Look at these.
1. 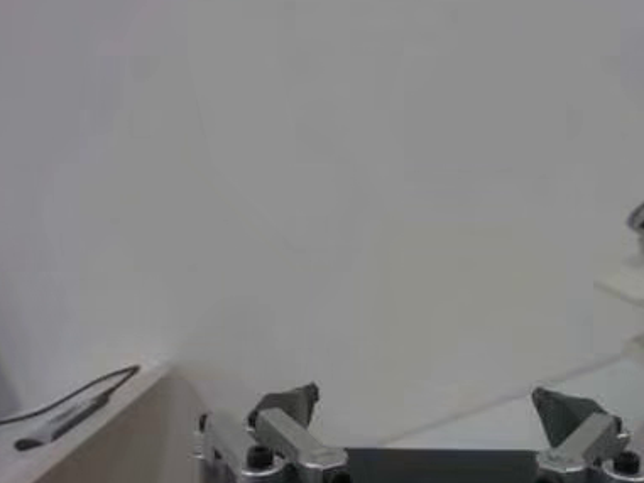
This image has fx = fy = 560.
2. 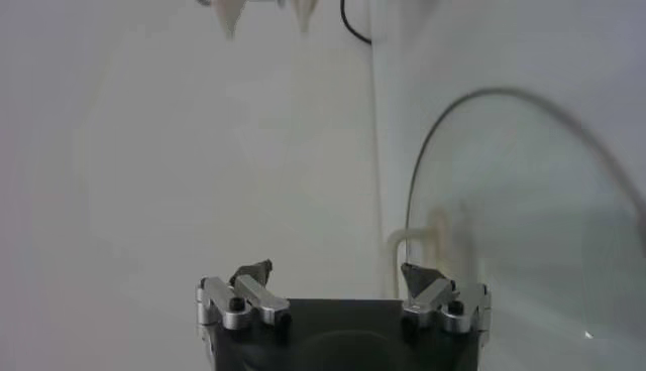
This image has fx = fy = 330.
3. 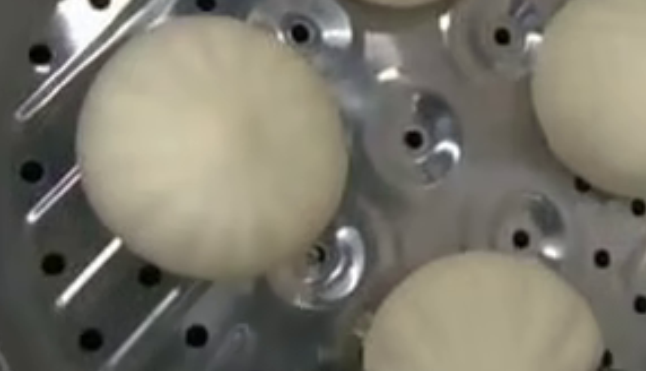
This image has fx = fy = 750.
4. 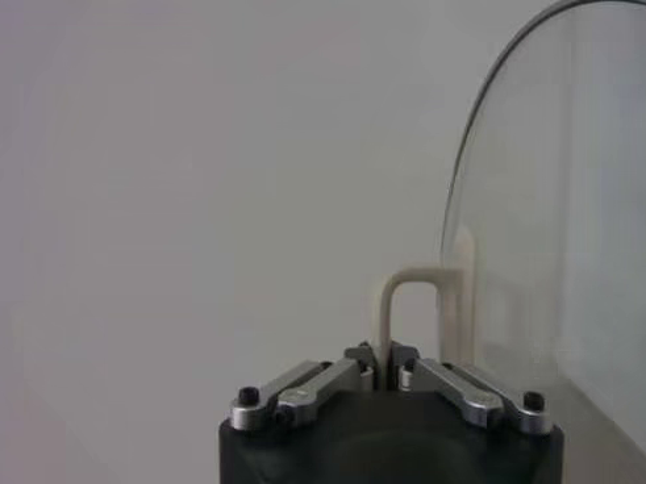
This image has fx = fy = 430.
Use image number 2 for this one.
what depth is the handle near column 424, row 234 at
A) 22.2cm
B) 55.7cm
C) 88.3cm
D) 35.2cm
D) 35.2cm
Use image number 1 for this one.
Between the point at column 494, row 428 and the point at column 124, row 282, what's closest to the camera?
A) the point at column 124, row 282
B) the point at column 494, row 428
B) the point at column 494, row 428
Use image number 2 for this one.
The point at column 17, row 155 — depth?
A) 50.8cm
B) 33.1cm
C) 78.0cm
A) 50.8cm
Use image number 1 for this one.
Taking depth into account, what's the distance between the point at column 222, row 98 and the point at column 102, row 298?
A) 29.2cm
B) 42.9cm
A) 29.2cm
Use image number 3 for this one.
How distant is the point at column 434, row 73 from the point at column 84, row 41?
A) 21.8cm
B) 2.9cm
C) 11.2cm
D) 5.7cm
C) 11.2cm
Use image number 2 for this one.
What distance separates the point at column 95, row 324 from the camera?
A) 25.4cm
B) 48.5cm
B) 48.5cm
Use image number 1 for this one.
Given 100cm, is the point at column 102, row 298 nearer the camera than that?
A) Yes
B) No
A) Yes
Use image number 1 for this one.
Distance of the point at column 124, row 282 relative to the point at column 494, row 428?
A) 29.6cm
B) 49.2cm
B) 49.2cm
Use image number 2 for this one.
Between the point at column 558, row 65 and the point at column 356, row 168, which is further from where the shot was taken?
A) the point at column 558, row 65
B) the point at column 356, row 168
B) the point at column 356, row 168
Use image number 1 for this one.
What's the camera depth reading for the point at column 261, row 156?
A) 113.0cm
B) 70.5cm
B) 70.5cm
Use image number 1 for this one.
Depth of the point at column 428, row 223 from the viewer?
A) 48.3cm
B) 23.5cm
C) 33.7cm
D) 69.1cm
D) 69.1cm
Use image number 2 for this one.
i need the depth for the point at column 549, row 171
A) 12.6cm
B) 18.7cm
B) 18.7cm
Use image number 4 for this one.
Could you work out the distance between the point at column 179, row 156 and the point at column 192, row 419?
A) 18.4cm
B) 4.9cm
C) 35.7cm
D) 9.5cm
C) 35.7cm
